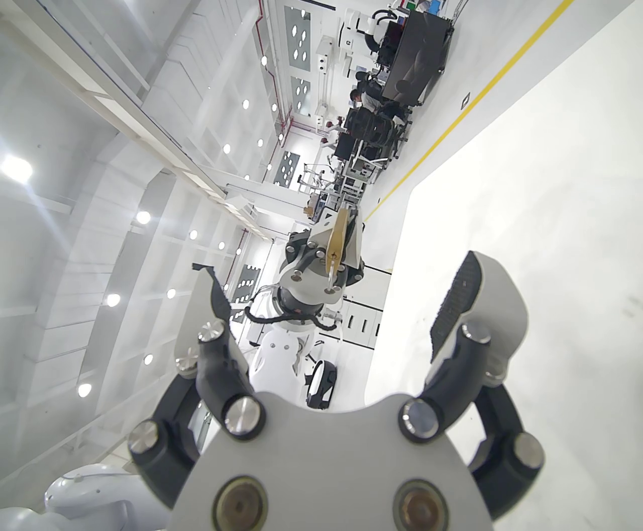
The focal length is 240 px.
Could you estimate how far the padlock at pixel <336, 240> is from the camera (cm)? 25.7 cm
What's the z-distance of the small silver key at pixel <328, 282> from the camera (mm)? 295 mm
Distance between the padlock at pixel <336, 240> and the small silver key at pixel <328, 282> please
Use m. 0.064 m
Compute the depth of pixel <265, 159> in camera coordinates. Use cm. 761.8 cm
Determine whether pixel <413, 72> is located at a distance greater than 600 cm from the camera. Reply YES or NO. NO
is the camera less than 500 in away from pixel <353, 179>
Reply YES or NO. YES
